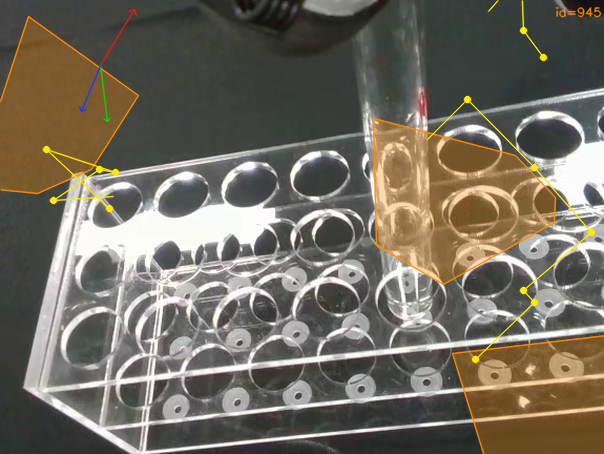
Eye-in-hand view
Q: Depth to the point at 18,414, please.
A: 26.8 cm.
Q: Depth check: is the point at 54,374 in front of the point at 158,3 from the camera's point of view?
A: Yes.
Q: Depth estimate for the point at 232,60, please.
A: 35.7 cm.
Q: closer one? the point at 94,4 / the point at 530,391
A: The point at 530,391.
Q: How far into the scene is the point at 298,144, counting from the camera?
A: 21.9 cm.
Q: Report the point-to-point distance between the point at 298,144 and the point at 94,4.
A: 26.3 cm.
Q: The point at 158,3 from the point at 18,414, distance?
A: 25.5 cm.
